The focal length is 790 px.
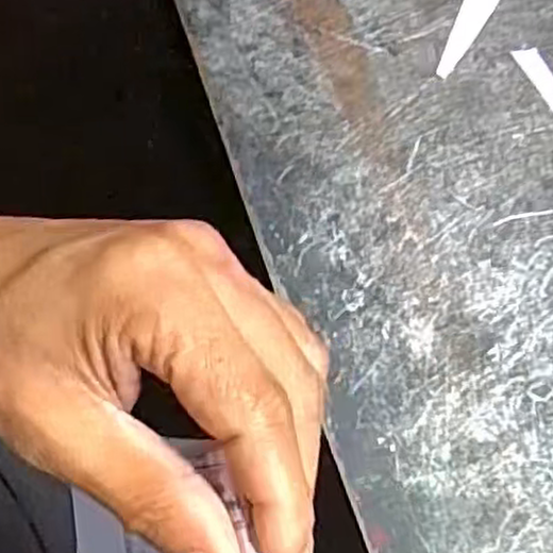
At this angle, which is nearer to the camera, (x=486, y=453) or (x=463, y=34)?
(x=486, y=453)

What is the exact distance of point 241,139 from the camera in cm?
28.5

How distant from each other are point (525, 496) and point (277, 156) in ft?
0.461

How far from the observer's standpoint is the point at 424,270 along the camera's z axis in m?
0.267

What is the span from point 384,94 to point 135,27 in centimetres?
131.3

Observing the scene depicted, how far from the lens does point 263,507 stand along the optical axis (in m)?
0.181

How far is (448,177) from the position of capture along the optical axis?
0.278 metres

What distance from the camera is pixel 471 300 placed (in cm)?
26.3

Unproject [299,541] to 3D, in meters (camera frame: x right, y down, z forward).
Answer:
(0.005, 0.062, 0.184)

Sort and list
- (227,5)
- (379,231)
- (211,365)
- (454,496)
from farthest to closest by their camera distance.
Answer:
(227,5) > (379,231) > (454,496) > (211,365)

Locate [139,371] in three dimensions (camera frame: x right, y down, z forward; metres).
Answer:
(-0.033, 0.023, 0.194)

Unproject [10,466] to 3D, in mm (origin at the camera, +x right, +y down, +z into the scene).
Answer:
(-157, 112, 466)

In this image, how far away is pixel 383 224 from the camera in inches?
10.76

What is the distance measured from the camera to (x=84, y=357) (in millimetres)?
188

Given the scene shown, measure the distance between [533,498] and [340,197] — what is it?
11.7 centimetres

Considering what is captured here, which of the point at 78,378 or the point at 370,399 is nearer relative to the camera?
the point at 78,378

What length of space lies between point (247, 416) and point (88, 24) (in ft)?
4.702

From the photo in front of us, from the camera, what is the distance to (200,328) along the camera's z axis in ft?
0.594

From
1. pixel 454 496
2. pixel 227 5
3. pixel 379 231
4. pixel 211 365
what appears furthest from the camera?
pixel 227 5

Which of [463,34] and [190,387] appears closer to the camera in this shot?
[190,387]

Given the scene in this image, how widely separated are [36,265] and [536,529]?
0.165 metres

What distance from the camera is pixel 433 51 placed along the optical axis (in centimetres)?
29.4

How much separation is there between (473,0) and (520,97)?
44mm
